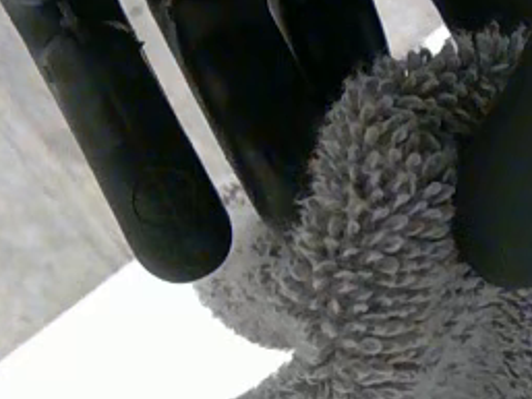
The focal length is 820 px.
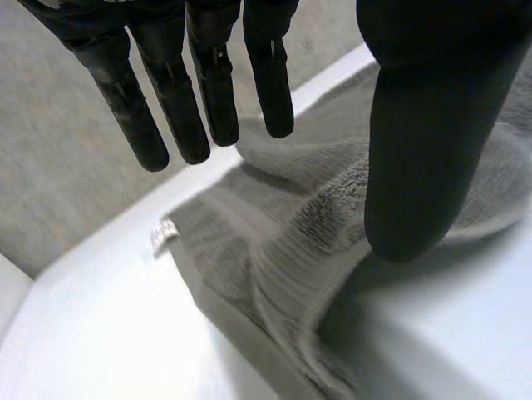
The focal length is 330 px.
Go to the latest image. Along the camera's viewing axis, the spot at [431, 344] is 16.3 centimeters out.
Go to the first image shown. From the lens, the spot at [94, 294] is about 70.0 centimeters away.
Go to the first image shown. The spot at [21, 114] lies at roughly 69.0 centimeters from the camera.
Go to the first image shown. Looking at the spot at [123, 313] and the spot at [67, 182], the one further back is the spot at [67, 182].
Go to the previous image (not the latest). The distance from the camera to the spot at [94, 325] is 62.9 centimeters.
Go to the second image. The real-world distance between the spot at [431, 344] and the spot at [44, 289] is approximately 61.0 centimeters.
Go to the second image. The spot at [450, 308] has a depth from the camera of 17.3 centimeters.
